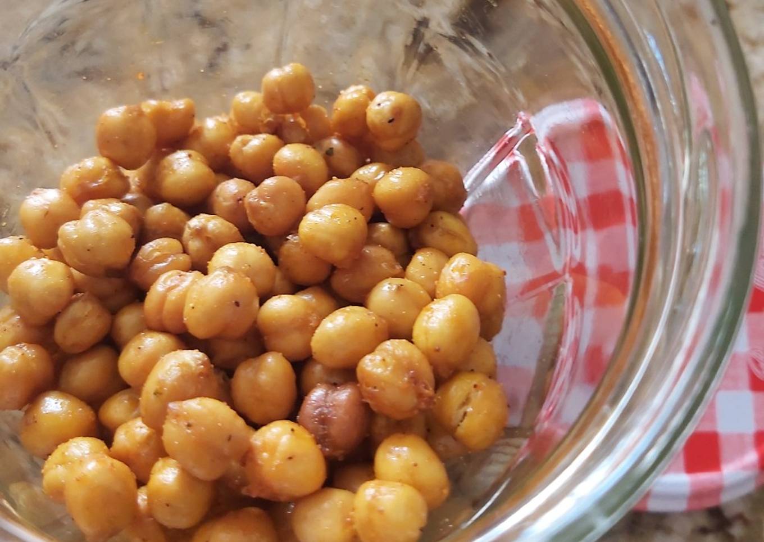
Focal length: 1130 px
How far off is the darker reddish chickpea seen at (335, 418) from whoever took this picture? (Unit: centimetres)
16.2

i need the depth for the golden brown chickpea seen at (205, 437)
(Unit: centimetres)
15.4

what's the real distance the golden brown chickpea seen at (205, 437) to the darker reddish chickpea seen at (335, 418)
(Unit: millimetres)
19

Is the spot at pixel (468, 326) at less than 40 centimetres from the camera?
Yes

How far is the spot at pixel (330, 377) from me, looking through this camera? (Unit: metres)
0.171

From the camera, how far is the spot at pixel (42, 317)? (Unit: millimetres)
177

